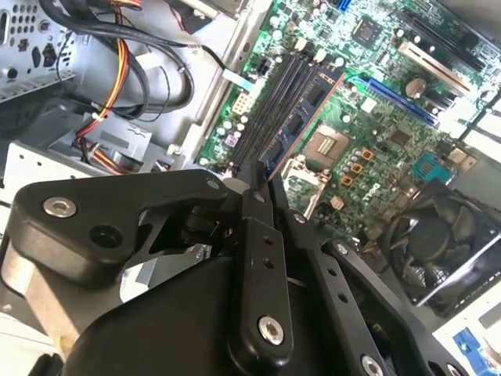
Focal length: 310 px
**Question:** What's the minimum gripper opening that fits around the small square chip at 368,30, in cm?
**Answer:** 2.2 cm.

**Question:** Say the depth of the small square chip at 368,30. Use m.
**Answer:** 0.285 m.

